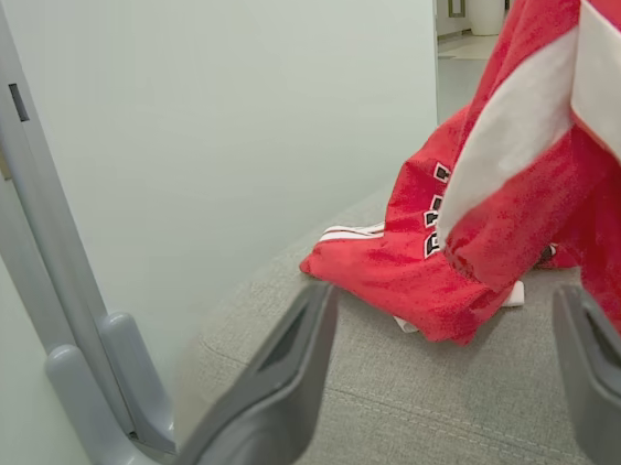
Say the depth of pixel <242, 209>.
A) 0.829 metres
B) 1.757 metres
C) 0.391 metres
A
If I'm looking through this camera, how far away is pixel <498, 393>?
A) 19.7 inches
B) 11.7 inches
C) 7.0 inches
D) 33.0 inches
B
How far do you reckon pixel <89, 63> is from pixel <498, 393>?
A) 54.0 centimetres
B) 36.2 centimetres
A
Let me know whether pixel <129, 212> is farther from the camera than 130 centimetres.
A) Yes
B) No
B
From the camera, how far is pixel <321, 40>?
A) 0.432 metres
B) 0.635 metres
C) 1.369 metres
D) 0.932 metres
D
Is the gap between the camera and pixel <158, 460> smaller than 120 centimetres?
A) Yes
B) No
A
